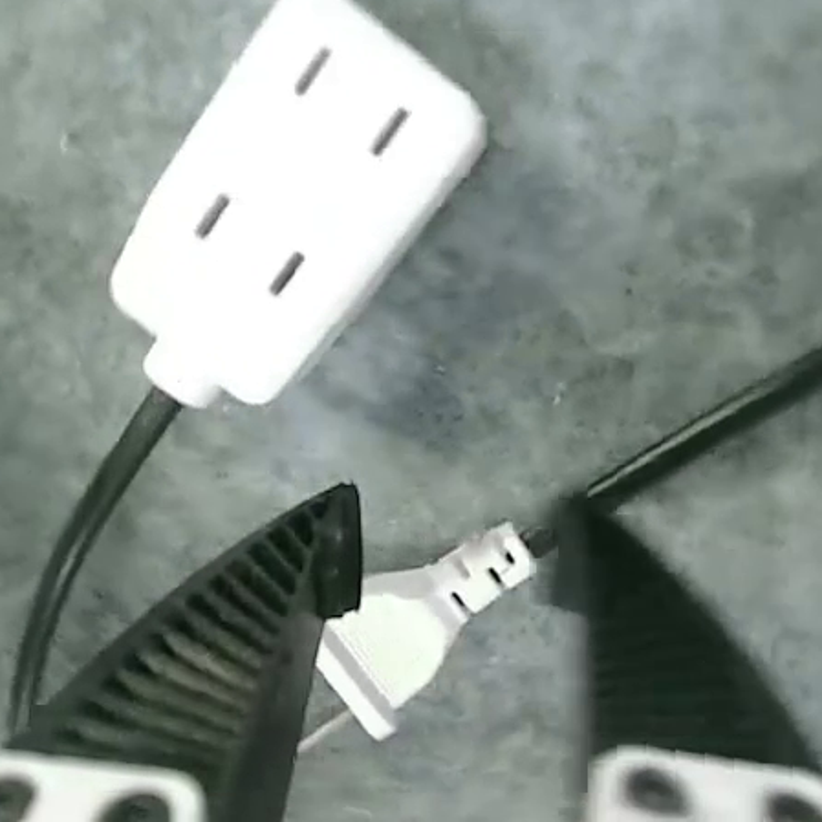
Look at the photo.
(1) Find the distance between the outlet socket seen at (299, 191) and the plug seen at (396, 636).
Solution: 7.2 centimeters
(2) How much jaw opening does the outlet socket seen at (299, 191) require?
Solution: 3.0 centimeters
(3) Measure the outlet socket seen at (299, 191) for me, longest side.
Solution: 5.8 centimeters
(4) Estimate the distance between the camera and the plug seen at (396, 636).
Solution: 13.3 centimeters
